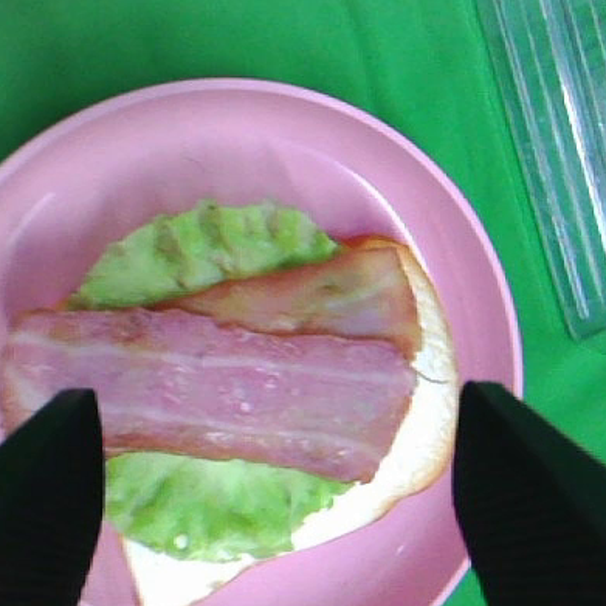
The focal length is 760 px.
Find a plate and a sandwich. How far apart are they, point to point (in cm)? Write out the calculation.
Plate: pixel (146, 152), depth ≈ 24.9 cm
Sandwich: pixel (267, 358), depth ≈ 24.4 cm
Gap in the image plane ≈ 7.7 cm
Depth gap = 24.9 − 24.4 = 0.5 cm
Straight-line distance = √(gap in the image plane² + depth gap²) = √(7.7² + 0.5²) = 7.7 cm
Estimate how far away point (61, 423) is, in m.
0.102
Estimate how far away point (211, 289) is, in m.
0.240
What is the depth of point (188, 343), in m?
0.237
